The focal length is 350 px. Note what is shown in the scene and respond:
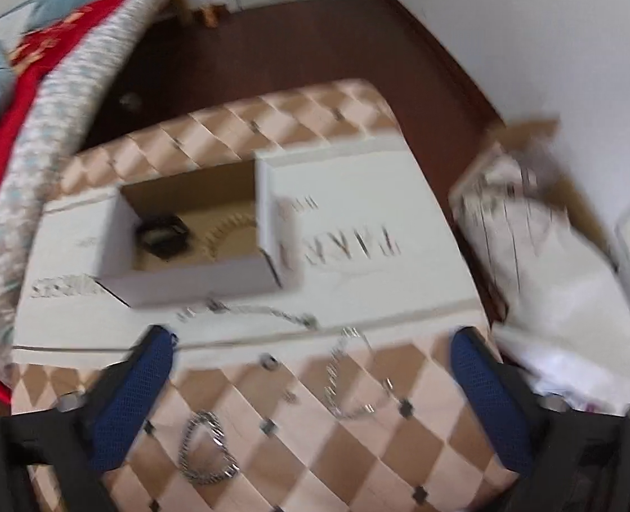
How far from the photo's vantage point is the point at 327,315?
328mm

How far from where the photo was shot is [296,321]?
32.7cm

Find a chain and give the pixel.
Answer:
(205, 449)

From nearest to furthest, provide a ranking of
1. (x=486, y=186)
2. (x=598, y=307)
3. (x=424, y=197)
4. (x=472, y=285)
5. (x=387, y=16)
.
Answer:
(x=472, y=285), (x=424, y=197), (x=598, y=307), (x=486, y=186), (x=387, y=16)

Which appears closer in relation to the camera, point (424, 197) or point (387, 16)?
point (424, 197)

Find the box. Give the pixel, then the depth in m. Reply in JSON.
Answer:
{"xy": [196, 282], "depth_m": 0.312}

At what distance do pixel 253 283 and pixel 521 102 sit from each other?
0.95 metres

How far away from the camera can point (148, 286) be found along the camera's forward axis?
0.31m

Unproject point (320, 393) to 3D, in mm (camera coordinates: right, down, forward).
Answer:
(5, 122, 292)

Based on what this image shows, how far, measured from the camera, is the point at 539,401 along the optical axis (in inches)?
2.72

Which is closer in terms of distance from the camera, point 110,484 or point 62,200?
point 110,484

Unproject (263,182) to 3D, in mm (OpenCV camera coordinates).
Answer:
(-49, -69, 323)

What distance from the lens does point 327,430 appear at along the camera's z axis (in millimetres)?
275

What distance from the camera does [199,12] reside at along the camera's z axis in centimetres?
171.4

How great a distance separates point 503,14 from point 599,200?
0.61 m

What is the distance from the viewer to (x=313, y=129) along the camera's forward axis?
454 millimetres

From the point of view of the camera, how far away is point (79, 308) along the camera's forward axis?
0.35 metres

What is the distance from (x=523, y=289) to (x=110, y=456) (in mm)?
673

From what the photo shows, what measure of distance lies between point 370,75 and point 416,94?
8.32 inches
